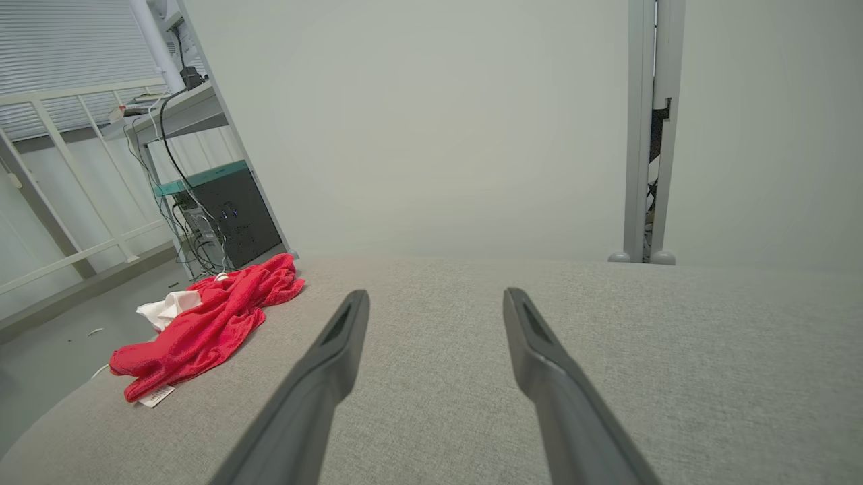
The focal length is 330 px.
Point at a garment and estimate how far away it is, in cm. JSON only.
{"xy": [196, 344], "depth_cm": 35.2}
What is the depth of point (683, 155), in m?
0.518
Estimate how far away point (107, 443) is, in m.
0.289
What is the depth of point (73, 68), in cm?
161.2
